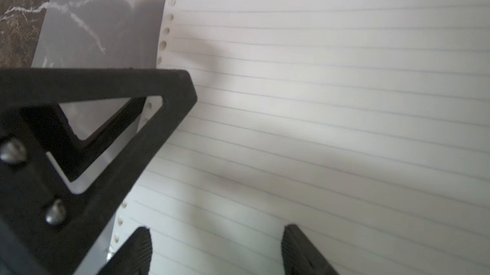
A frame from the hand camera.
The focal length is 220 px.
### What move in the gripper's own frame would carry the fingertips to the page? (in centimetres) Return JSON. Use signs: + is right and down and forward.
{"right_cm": 6.2, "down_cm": -7.3, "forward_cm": 4.7}

